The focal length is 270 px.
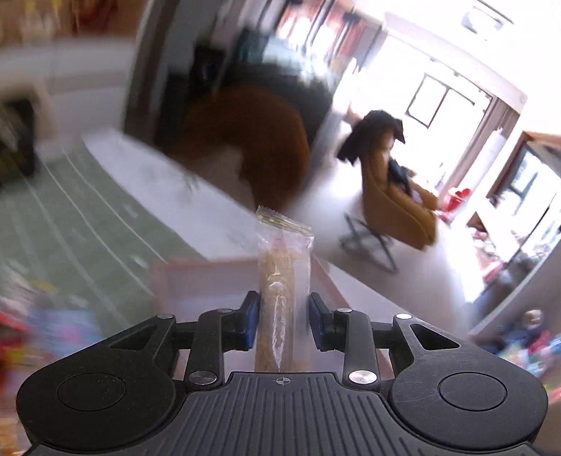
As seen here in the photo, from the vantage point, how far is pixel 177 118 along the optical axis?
1942mm

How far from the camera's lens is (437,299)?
196.7cm

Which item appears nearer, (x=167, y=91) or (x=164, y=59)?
(x=167, y=91)

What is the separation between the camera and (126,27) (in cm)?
89.5

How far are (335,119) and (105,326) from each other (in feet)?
6.707

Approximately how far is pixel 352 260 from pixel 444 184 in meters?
3.063

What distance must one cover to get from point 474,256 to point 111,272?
11.483 ft

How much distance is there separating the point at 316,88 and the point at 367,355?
2.027 meters

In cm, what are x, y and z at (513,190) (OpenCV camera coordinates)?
(313.0, -52.3, 262.5)

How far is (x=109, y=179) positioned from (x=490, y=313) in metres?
2.618

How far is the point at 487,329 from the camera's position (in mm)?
1598

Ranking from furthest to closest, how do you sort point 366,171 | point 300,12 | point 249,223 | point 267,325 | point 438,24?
1. point 438,24
2. point 300,12
3. point 366,171
4. point 249,223
5. point 267,325

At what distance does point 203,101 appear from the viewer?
0.934 metres

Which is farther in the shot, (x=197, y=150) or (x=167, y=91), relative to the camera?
(x=167, y=91)

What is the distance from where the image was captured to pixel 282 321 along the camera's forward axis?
0.132m

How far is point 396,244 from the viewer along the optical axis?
2.405 metres

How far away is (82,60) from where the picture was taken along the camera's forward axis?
2.500 ft

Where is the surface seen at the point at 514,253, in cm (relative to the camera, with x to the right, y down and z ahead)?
(223.7, 23.4, 187.4)

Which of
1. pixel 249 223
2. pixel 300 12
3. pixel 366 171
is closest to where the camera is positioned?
pixel 249 223

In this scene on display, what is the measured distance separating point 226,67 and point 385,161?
4.783 ft

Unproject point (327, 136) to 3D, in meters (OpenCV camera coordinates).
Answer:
(0.365, -0.712, 2.014)

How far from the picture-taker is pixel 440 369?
0.056m

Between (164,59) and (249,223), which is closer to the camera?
(249,223)
